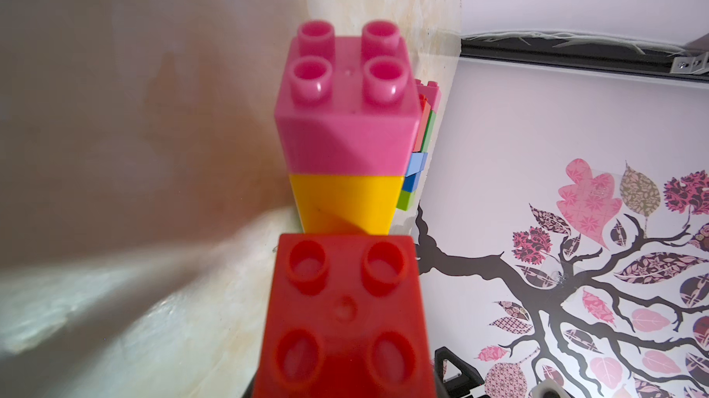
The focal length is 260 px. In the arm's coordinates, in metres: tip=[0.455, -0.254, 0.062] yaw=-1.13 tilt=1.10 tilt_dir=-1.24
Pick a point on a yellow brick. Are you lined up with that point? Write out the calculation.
Yellow brick: at (342, 204)
Spot straight below the gripper: (241, 285)
Error right in the image ≈ 0.012 m
Error up in the image ≈ 0.046 m
Image right, in the arm's axes = (cos(yaw), sin(yaw)) = (cos(-1.13), sin(-1.13)) = (0.427, -0.904)
Image up, in the arm's axes = (-sin(yaw), cos(yaw)) = (0.904, 0.427)
Move = error right × image right + error up × image up = 0.012 × (0.427, -0.904) + 0.046 × (0.904, 0.427) = (0.047, 0.009) m
Goal = tip + move = (0.455, -0.254) + (0.047, 0.009) = (0.502, -0.245) m
Distance to move = √(0.047² + 0.009²) = 0.048 m
Lined up (within 0.02 m)? 0.048 ≥ 0.02, so no
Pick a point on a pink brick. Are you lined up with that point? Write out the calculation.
Pink brick: at (347, 104)
Spot straight below the gripper: (241, 285)
Error right in the image ≈ 0.008 m
Error up in the image ≈ 0.077 m
Image right, in the arm's axes = (cos(yaw), sin(yaw)) = (cos(-1.13), sin(-1.13)) = (0.427, -0.904)
Image up, in the arm's axes = (-sin(yaw), cos(yaw)) = (0.904, 0.427)
Move = error right × image right + error up × image up = 0.008 × (0.427, -0.904) + 0.077 × (0.904, 0.427) = (0.073, 0.026) m
Goal = tip + move = (0.455, -0.254) + (0.073, 0.026) = (0.528, -0.228) m
Distance to move = √(0.073² + 0.026²) = 0.077 m
Lined up (within 0.02 m)? 0.077 ≥ 0.02, so no
